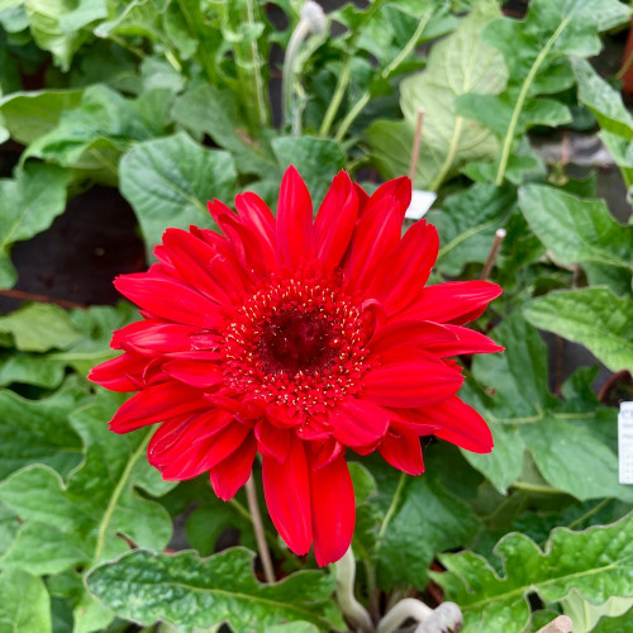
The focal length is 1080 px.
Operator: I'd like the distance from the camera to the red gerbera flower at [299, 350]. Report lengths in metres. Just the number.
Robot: 0.276
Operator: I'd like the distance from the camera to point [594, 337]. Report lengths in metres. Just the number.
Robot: 0.331
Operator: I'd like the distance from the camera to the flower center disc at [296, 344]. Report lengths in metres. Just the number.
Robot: 0.277
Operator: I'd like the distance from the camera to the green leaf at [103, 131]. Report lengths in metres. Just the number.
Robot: 0.389
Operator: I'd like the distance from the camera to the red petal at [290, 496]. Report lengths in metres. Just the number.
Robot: 0.252
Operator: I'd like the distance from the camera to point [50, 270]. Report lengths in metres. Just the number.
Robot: 0.480
